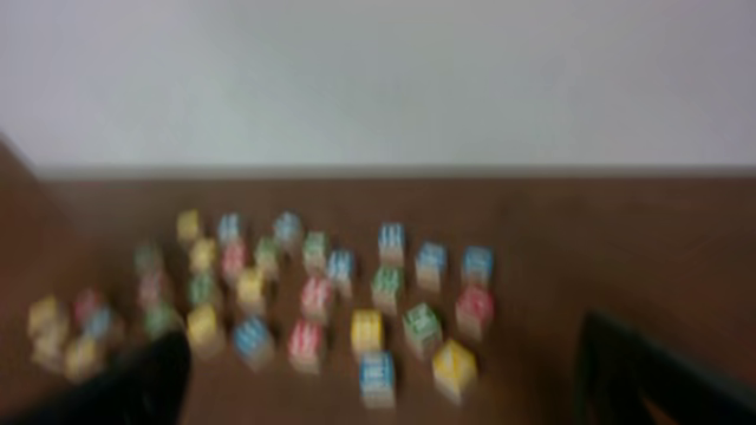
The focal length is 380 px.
How far left/right must the TCP travel to sit in line with the green-faced cube at (423, 335), in centimetres? Leave out the unit. Count left as positive. -4.8
Determine the axial distance between the fingertips and the green-faced cube at (423, 335). Measure in centimetres. Leave out the unit. 22.6
